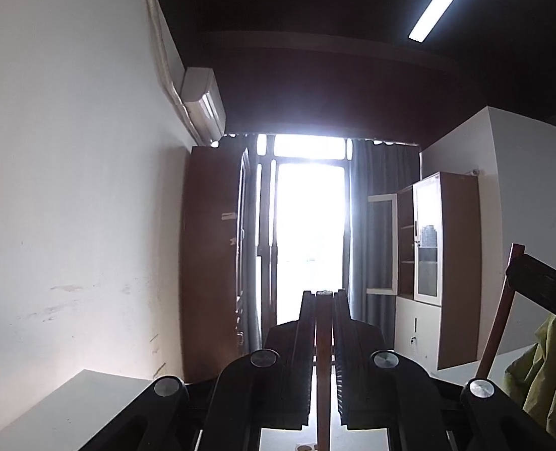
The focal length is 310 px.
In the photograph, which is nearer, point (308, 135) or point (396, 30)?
point (396, 30)

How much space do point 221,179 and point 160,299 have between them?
97.0 centimetres

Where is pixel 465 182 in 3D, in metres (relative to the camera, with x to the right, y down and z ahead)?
(1.469, -0.345, 2.117)

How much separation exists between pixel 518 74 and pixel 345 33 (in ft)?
5.650

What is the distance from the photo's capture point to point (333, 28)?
6.519ft

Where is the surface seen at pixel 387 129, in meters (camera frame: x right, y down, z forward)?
(1.166, -1.049, 3.088)

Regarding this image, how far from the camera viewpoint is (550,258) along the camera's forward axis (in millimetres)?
1763

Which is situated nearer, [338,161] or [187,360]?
[187,360]

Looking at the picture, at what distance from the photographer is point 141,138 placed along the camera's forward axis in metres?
1.436

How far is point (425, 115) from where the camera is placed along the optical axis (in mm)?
2910

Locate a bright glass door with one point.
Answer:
(308, 236)

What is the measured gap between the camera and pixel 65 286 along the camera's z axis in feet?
2.741

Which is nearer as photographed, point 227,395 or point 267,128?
point 227,395

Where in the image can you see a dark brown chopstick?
(322, 422)

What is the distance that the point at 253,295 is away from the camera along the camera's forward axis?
3.103 metres

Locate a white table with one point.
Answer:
(66, 422)

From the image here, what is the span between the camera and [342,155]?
339.2cm

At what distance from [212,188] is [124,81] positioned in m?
1.185

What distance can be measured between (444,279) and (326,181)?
1.749 meters

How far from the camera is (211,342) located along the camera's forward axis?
219.5cm
